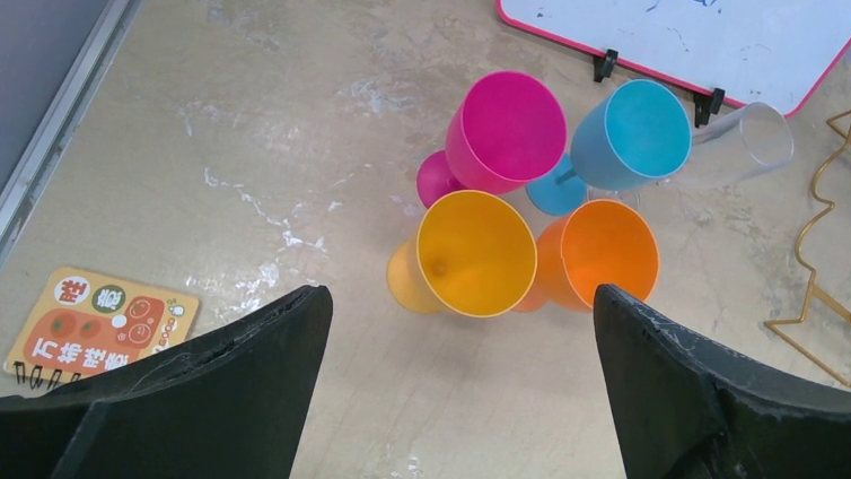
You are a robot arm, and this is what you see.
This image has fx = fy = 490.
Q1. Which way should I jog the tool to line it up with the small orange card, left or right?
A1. left

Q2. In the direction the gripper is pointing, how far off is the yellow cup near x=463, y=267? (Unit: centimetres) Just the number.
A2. 16.5

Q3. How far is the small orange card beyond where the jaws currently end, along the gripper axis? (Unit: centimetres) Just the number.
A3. 10.7

